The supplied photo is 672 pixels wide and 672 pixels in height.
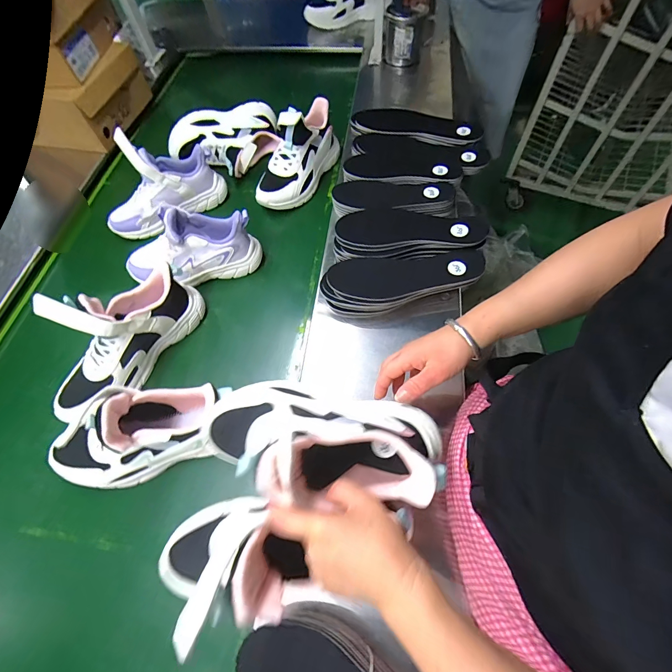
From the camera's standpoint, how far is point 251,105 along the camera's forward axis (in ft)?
2.487

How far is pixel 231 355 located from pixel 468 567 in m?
0.416

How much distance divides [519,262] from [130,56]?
47.68 inches

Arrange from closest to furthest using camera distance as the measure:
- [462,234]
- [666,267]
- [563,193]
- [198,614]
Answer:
[666,267] → [198,614] → [462,234] → [563,193]

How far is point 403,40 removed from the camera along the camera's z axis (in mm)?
876

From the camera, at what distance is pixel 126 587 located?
0.432 m

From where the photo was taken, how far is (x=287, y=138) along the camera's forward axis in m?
0.667

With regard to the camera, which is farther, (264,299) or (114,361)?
(264,299)

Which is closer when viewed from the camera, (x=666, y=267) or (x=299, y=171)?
(x=666, y=267)

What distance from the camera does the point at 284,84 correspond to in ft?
3.741

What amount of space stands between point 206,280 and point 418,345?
43.3cm

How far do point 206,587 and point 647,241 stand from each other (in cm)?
46.2

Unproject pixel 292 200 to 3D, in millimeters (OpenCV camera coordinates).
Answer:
(-88, -274, 691)

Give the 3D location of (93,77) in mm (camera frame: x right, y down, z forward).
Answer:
(-514, -548, 724)

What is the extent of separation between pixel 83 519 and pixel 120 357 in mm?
222

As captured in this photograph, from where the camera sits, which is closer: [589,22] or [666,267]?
[666,267]

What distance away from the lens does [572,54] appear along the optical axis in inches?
50.31

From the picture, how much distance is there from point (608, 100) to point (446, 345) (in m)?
1.893

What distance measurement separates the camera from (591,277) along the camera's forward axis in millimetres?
310

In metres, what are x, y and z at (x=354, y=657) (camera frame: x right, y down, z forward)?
(0.018, 0.307, 0.326)

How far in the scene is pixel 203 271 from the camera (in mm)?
607

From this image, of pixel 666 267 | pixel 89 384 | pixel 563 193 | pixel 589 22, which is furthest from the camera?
pixel 563 193

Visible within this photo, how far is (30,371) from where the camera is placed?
58.0 cm
